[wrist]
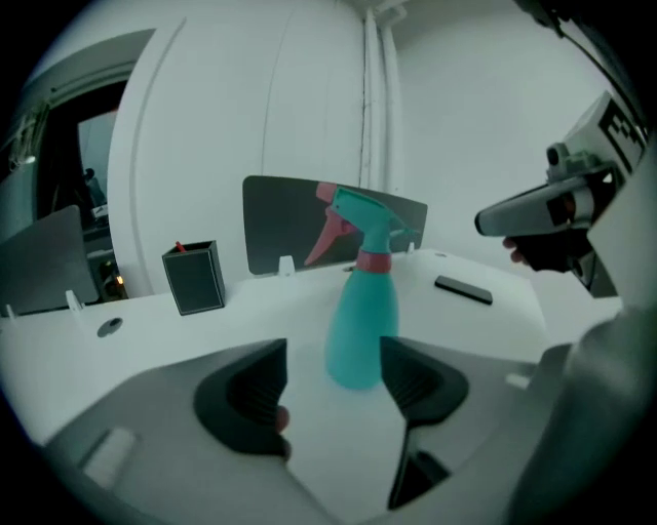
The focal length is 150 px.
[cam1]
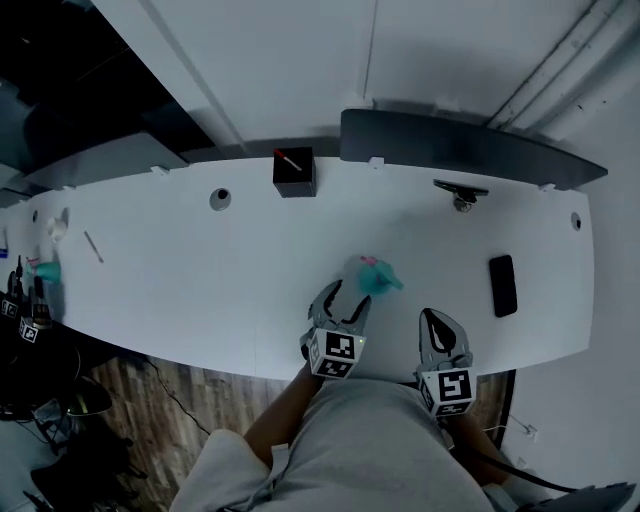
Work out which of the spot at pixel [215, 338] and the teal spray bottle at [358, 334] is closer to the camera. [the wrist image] The teal spray bottle at [358, 334].
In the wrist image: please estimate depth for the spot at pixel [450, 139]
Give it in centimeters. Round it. 58cm.
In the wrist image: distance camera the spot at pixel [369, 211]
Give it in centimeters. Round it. 11cm.
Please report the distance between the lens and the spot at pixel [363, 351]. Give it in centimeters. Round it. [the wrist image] 12cm.
